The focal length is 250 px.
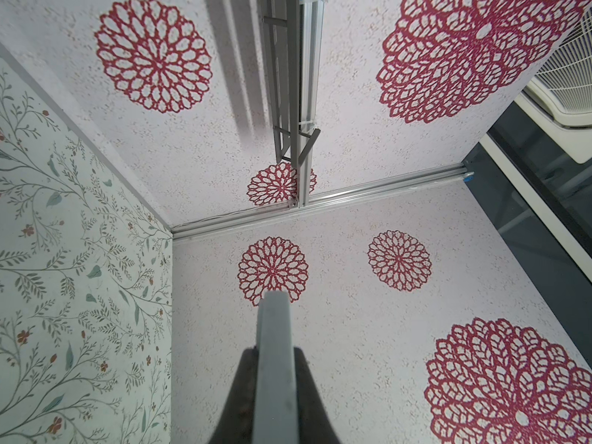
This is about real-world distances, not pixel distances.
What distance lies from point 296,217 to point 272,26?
0.552 meters

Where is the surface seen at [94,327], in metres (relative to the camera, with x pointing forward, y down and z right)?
(0.351, 0.151, -0.306)

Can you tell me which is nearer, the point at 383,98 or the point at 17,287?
the point at 17,287

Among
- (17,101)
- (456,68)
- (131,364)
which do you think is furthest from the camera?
(456,68)

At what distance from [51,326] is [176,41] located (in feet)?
1.349

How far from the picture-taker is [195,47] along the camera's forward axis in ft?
1.256

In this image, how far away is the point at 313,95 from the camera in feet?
1.534

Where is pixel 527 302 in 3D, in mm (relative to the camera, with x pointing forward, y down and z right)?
(698, 190, 585)

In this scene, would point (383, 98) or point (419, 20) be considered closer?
point (419, 20)

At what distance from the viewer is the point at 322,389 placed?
0.606m

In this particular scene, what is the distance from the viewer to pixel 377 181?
825 mm

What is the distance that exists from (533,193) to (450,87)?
5.582ft

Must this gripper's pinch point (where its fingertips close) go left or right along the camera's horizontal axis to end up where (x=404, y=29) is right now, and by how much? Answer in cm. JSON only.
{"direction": "right", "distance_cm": 19.3}

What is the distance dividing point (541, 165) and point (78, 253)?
2597 millimetres

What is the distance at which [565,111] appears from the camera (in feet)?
5.192

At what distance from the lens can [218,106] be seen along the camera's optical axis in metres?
0.476

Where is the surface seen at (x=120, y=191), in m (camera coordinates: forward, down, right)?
(0.485, -0.059, -0.366)

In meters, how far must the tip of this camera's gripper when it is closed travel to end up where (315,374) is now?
0.607

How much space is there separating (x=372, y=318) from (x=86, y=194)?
68.1cm

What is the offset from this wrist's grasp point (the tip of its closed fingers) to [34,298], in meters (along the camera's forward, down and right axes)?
(0.171, 0.035, -0.299)

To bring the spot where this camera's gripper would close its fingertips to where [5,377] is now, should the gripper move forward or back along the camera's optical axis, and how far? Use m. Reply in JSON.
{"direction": "forward", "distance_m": 0.129}

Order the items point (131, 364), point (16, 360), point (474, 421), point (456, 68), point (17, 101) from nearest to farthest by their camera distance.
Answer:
point (16, 360) < point (17, 101) < point (131, 364) < point (456, 68) < point (474, 421)

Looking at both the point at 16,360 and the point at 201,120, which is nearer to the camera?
the point at 16,360

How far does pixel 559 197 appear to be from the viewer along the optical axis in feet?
5.859

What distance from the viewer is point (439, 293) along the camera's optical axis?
70.6cm

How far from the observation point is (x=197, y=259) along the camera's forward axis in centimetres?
75.0

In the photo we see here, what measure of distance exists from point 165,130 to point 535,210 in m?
2.241
